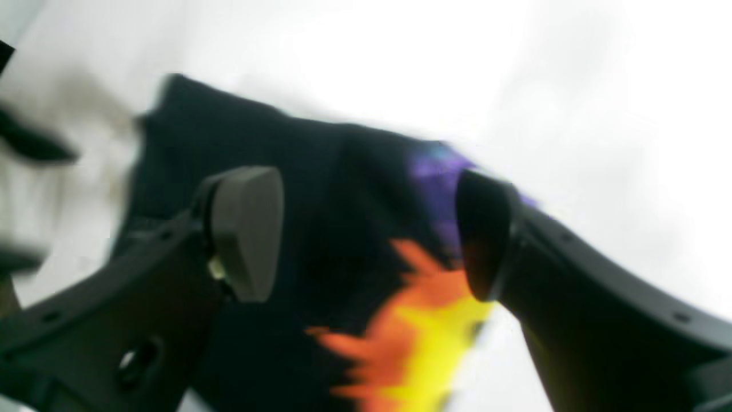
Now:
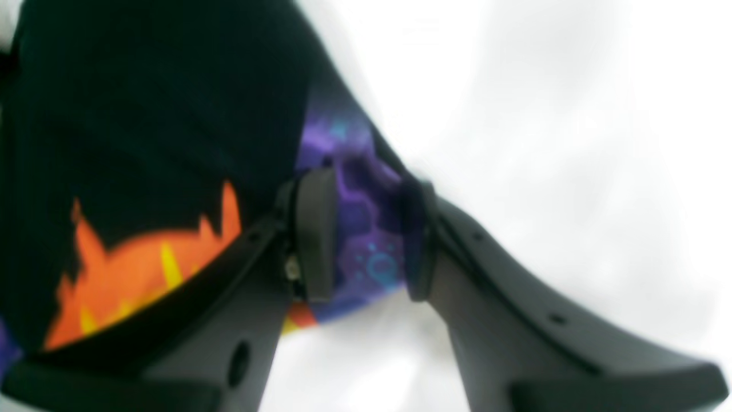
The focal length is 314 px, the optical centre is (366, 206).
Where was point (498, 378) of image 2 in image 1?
on the gripper
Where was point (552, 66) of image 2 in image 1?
[602, 218]
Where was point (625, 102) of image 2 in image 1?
[657, 250]
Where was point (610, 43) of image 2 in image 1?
[644, 206]
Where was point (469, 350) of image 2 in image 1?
on the gripper
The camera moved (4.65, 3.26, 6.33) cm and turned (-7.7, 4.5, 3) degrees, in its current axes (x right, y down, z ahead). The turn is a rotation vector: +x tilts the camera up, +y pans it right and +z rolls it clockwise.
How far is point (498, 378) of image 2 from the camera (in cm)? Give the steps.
Match in image 1: it moves with the camera, so can't triangulate
Estimated depth ≈ 6.5 cm
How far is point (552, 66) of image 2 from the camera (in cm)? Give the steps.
Match in image 1: (602, 218)
Lens distortion: small
Corrected for the turn = (602, 218) rotated by (7.7, -4.5, -3) degrees = (566, 165)
Disparity in y = 165 − 66 = 99 px
Pixels from centre = 165 − 206 = -41 px
Depth = (focal length × move down − pixels from centre × move ahead) ÷ disparity = (314 × 3.26 − (-41) × 6.33) ÷ 99 = (1023.64 − (-259.53)) ÷ 99 = 1283.17 ÷ 99 = 13.0 cm
